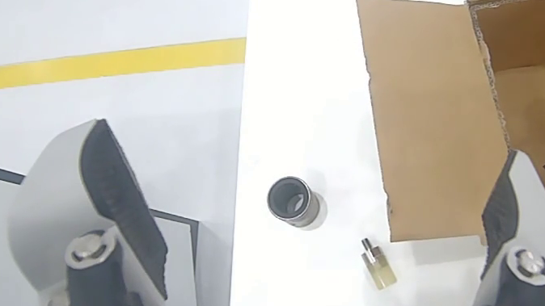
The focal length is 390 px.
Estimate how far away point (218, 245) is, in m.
1.116
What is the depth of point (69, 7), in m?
1.470
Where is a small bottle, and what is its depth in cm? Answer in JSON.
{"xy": [374, 260], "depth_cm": 46.9}
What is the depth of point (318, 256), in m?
0.487
